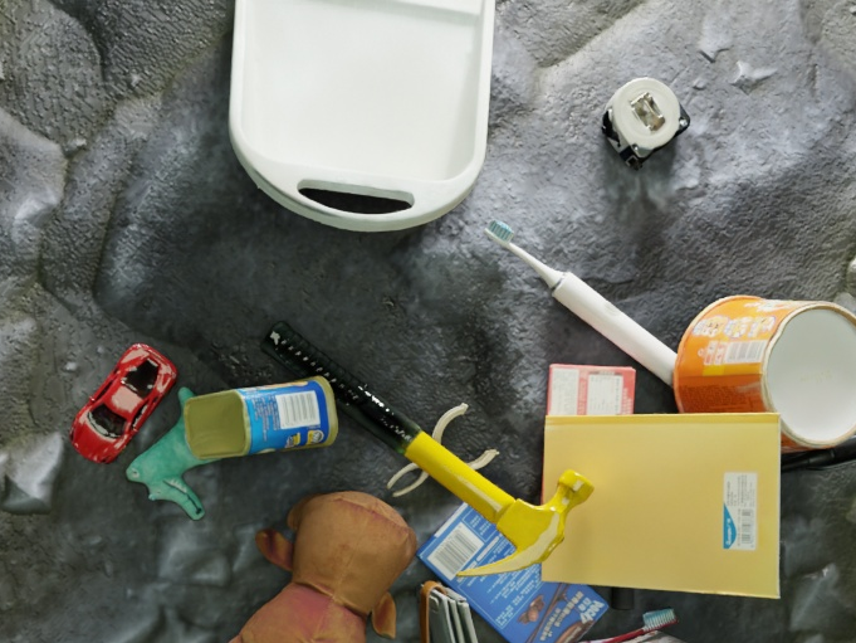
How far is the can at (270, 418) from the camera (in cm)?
92.6
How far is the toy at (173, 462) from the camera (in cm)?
96.6
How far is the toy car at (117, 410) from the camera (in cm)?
95.7
